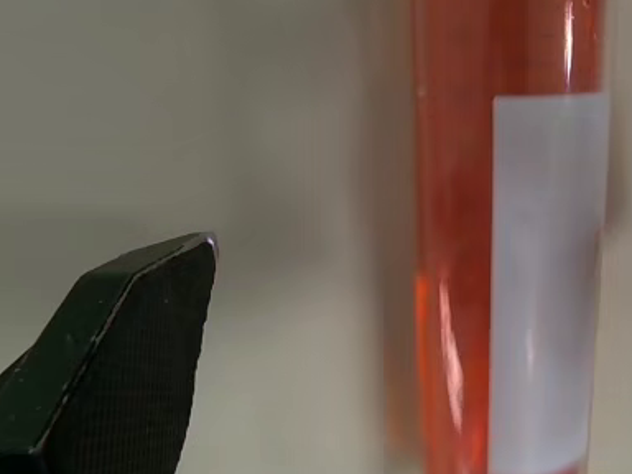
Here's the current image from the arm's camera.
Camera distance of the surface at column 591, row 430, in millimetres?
Estimated at 119 mm.
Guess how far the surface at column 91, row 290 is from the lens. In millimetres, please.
Maybe 75 mm.
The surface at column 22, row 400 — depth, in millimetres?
Close to 64 mm.
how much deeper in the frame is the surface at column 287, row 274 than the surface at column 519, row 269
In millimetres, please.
About 28 mm.
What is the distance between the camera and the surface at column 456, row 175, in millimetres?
95 mm or so.
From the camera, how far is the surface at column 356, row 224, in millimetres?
Depth: 119 mm.
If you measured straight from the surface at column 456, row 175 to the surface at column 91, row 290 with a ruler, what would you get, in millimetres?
roughly 52 mm
